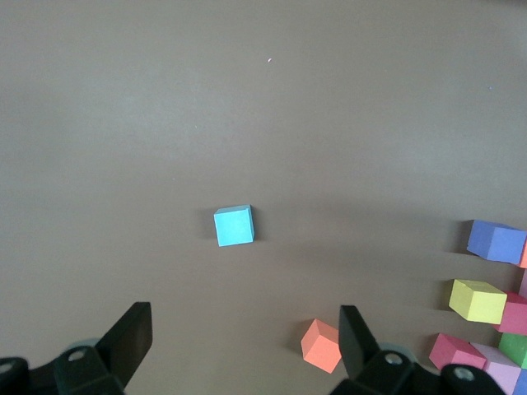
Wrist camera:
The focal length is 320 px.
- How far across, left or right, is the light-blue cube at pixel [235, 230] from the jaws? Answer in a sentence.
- In the left-right direction, the light-blue cube at pixel [235, 230] is displaced from the claw by 4.5 centimeters to the left.
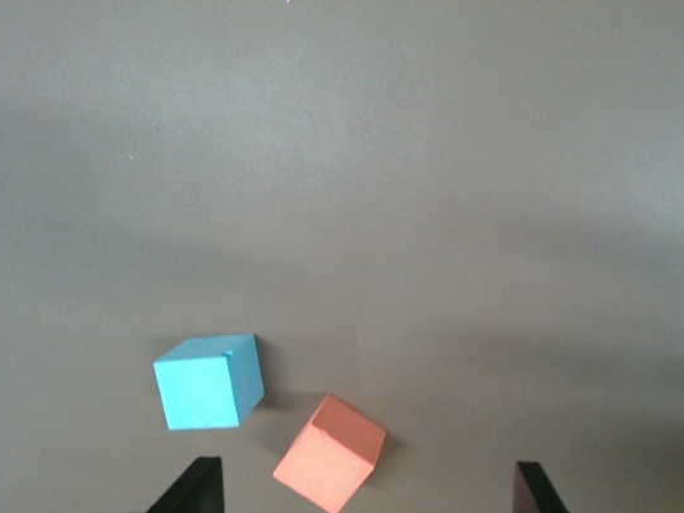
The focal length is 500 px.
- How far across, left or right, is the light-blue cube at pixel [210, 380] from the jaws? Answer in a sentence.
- In the left-right direction, the light-blue cube at pixel [210, 380] is displaced from the claw by 13.9 centimeters to the left.
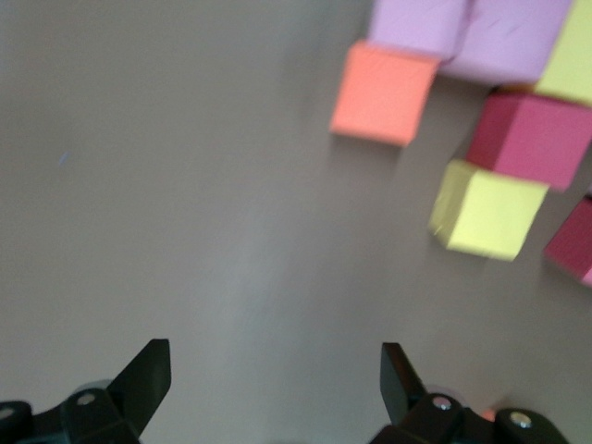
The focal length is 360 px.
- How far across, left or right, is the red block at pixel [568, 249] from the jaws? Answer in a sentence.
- In the left-right direction, the red block at pixel [568, 249] is displaced from the claw by 25.4 centimeters to the right.
